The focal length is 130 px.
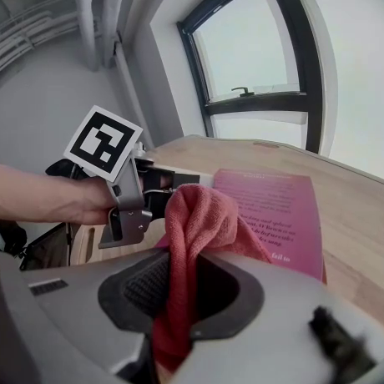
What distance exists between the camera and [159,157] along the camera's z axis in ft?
2.181

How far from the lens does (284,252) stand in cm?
9.6

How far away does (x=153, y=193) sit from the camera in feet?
0.521

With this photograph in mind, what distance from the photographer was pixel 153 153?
0.786 m

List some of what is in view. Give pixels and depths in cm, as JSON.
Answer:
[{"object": "cloth", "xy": [197, 217], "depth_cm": 9.9}]

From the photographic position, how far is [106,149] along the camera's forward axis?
10.6 centimetres

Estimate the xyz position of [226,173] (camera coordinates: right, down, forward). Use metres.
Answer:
(0.064, -0.034, 0.226)

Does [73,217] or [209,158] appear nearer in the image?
[73,217]

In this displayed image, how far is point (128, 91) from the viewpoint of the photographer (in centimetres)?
112.1

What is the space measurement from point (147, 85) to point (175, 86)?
59.8 centimetres

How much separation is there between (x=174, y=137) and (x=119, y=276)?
1.408 metres

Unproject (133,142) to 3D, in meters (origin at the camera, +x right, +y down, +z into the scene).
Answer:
(-0.060, -0.051, 0.115)

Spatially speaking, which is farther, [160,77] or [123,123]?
[160,77]

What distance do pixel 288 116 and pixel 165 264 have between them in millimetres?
930

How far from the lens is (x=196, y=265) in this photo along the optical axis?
0.090m

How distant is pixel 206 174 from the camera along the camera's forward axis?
17.9cm

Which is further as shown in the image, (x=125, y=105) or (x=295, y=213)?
(x=125, y=105)

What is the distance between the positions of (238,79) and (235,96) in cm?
13.0
